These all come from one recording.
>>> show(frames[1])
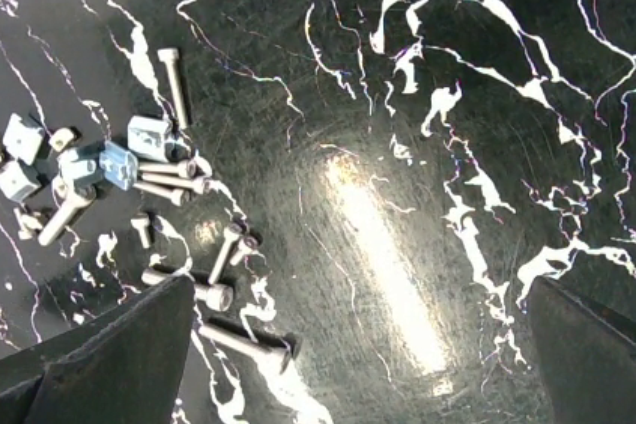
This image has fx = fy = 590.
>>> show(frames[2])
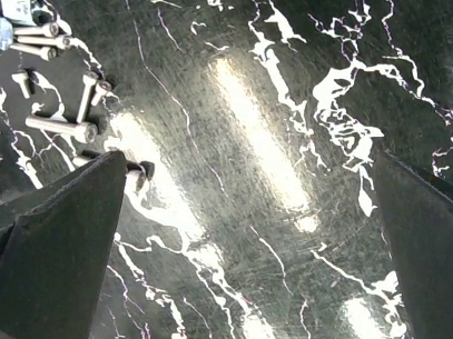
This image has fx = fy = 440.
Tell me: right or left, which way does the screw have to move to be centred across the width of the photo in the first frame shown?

Right

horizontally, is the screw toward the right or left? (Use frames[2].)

Left

